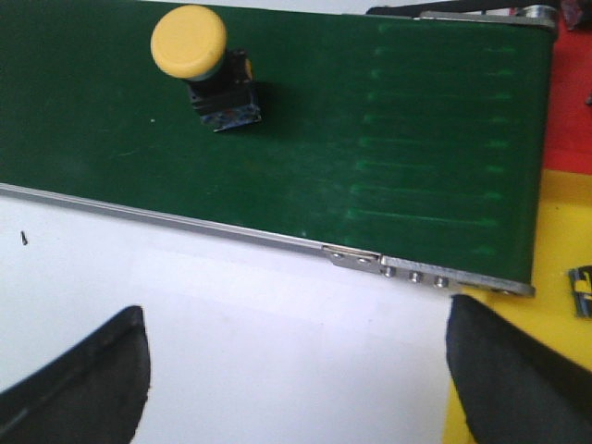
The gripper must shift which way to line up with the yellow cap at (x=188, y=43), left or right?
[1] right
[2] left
[2] left
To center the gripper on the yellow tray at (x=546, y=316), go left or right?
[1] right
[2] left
[1] right
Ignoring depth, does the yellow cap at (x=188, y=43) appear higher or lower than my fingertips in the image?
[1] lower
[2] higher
[2] higher
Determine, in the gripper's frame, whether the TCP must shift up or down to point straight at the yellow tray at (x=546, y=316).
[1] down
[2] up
[1] down
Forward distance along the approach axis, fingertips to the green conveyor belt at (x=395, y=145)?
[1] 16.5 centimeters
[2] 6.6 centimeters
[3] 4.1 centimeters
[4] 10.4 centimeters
[1] 16.5 centimeters
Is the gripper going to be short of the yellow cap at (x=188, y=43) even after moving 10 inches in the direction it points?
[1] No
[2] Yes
[1] No
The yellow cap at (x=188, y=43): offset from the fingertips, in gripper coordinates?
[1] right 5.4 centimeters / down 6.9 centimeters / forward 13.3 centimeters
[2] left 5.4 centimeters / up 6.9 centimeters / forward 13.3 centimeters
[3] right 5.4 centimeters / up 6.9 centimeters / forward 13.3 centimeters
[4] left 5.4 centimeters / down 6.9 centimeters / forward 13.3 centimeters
[2] left 5.4 centimeters / up 6.9 centimeters / forward 13.3 centimeters
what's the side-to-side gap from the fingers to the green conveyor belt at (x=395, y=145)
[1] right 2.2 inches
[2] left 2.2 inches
[1] right 2.2 inches
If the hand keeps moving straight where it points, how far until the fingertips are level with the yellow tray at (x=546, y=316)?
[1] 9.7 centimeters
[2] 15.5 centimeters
[2] 15.5 centimeters
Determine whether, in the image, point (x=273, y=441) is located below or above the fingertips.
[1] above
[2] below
[2] below
